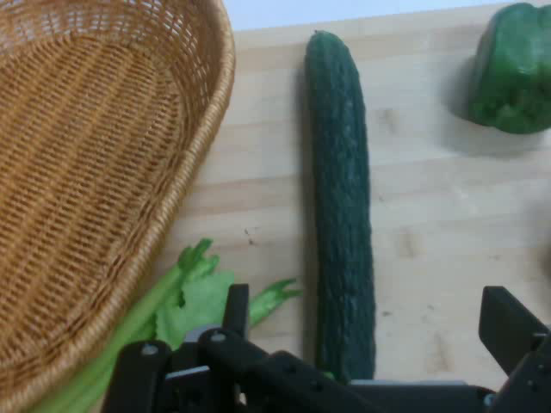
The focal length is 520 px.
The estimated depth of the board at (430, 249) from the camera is 34.3cm.
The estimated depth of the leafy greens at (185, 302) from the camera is 30.5cm.
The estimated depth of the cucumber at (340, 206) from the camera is 31.8cm.
